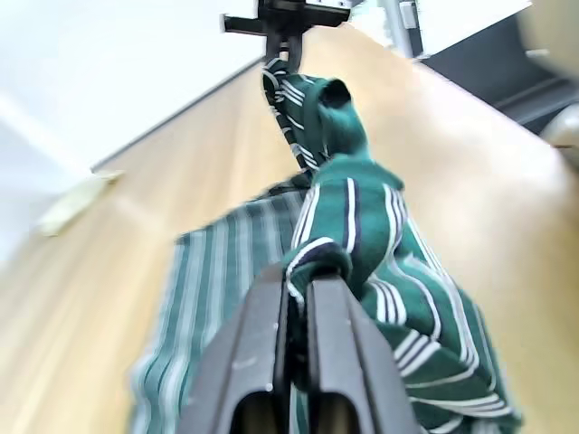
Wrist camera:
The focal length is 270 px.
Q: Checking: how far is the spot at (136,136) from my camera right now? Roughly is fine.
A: Approximately 84 centimetres
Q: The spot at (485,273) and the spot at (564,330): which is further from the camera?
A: The spot at (485,273)
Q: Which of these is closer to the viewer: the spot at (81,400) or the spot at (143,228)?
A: The spot at (81,400)
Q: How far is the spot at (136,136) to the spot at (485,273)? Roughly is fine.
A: Approximately 96 centimetres
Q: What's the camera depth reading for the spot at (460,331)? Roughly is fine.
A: Approximately 10 centimetres
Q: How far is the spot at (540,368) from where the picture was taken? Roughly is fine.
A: Approximately 13 centimetres
